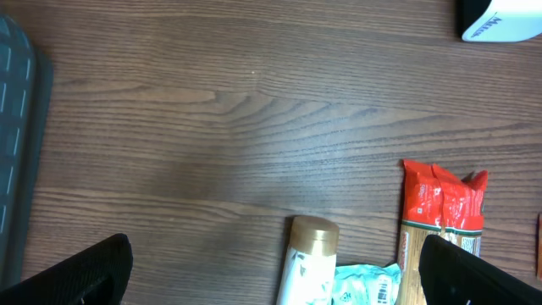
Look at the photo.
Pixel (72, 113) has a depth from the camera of 12.0 inches.
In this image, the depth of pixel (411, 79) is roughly 12.6 inches.
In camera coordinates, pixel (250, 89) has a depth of 12.4 inches.
